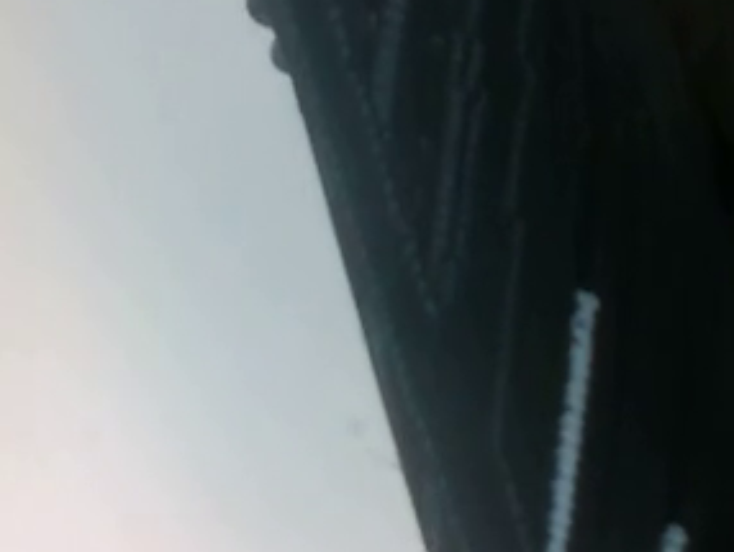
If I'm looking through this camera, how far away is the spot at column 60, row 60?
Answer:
37.4 cm
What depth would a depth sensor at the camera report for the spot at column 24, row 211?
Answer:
36.7 cm
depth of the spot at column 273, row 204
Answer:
36.1 cm
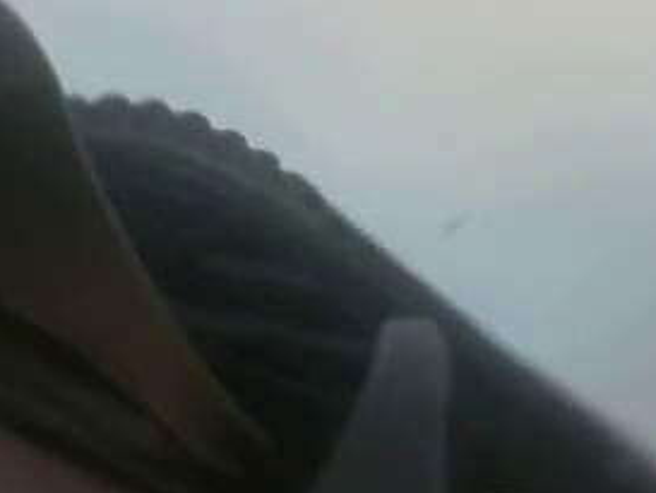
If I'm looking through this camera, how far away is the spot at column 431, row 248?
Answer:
46.8 cm
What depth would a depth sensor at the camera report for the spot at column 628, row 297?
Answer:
47.2 cm
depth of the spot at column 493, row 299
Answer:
46.5 cm
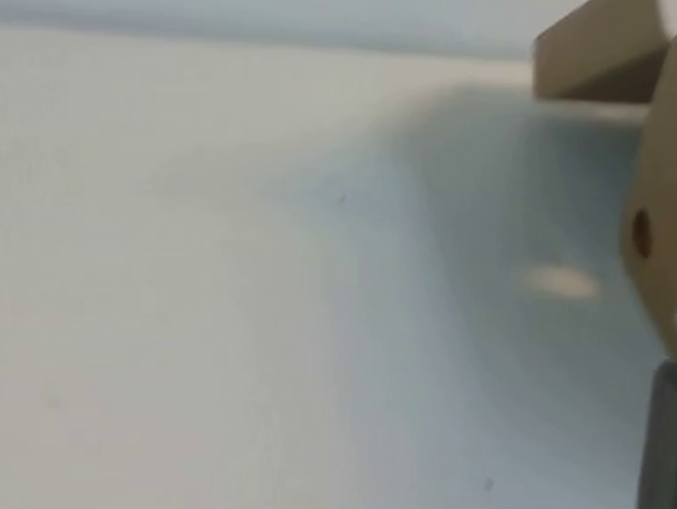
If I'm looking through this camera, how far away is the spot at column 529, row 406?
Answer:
46.1 cm
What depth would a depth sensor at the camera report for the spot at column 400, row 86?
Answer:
72.9 cm
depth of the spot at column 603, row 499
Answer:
42.0 cm
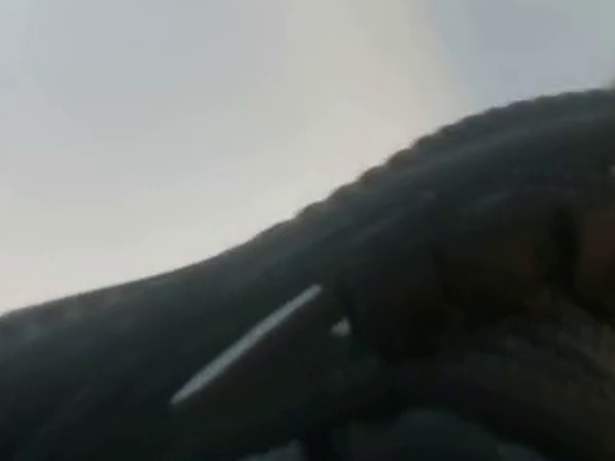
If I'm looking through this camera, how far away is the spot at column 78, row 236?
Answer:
40.8 cm
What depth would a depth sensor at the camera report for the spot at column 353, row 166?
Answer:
42.3 cm
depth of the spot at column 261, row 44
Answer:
43.3 cm
